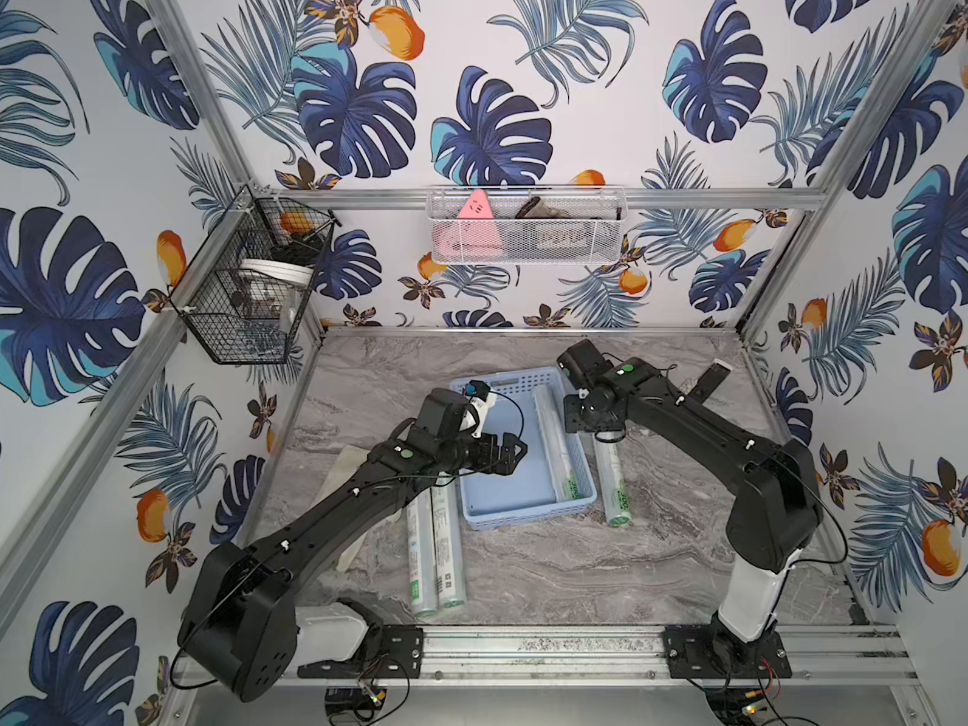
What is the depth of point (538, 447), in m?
0.996
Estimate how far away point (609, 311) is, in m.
1.246
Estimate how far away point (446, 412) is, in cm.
63.3
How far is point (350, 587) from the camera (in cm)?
82.7
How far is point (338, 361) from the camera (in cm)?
117.3
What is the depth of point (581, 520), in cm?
91.0
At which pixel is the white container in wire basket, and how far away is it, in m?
(285, 291), 0.818 m
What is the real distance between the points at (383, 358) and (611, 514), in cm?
68.1
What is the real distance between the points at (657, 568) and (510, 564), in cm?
27.7
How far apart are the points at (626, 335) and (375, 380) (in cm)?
68.2
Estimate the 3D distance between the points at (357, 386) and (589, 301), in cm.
64.3
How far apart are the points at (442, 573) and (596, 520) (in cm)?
31.8
